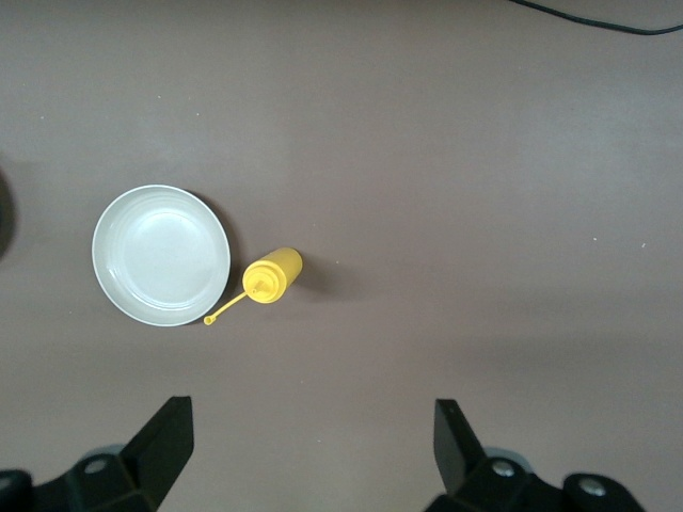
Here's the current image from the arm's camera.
What's the range from the camera to the point at column 30, row 89?
Options: 4.78m | 0.58m | 2.36m | 1.17m
=> 0.58m
Length of the straight line joining the point at column 460, row 181 and the point at column 369, row 321?
Options: 0.06m | 0.23m | 0.12m
=> 0.23m
Along the viewing direction, how far away is the point at column 535, row 486?
Options: 0.20m | 0.10m | 0.14m | 0.28m
=> 0.10m
Estimate how far from the lens the point at column 145, row 150 is.
Options: 0.14m | 1.16m | 0.29m | 0.58m
=> 0.58m
Not the pixel distance, the real one: how far is the point at column 584, row 362 from the point at column 30, row 89?
Options: 0.45m | 0.87m
=> 0.87m
I want to know how far the point at column 10, row 387 is from the camera.
Options: 0.36m | 0.64m
=> 0.64m
From the camera, how far is the point at column 369, row 321?
Options: 0.15m | 0.59m | 0.37m | 0.23m
=> 0.59m
distance camera the point at column 584, row 362
Options: 1.17m | 0.58m | 0.82m | 1.65m
=> 0.58m
